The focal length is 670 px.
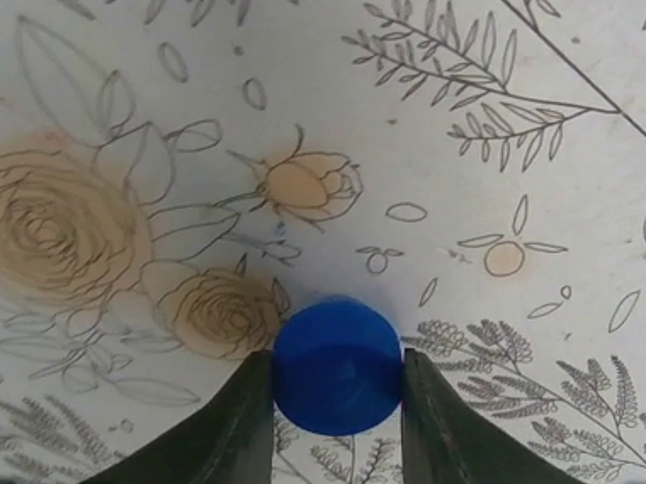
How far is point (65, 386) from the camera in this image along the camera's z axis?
16.6 cm

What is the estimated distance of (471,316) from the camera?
0.156m

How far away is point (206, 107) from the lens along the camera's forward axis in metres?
0.128

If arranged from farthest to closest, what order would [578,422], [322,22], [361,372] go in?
1. [578,422]
2. [361,372]
3. [322,22]

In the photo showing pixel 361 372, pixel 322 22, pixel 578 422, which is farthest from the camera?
pixel 578 422

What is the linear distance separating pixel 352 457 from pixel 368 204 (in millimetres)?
80

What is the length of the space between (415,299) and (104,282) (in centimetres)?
7.0

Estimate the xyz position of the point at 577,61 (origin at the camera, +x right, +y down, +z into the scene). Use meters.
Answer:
(0.047, -0.033, 0.124)

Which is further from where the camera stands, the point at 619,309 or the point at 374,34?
the point at 619,309

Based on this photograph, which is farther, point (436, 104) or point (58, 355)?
point (58, 355)

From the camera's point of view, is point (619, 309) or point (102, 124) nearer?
point (102, 124)

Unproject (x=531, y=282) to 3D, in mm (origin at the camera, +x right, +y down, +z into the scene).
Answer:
(48, 9, 151)

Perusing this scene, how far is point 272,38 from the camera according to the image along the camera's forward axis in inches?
4.79

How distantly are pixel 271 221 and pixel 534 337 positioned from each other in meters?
0.071

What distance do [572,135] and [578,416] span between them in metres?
0.083

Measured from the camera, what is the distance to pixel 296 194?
0.455 feet

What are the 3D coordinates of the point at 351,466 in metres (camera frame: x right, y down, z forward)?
(0.008, 0.063, 0.184)

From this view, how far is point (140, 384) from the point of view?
0.166 metres

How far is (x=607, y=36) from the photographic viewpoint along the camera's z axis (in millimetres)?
122

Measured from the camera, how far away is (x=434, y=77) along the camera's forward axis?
4.95 inches

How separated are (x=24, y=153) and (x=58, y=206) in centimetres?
1.2

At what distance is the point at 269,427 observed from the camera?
97mm

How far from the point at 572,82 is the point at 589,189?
0.024 m
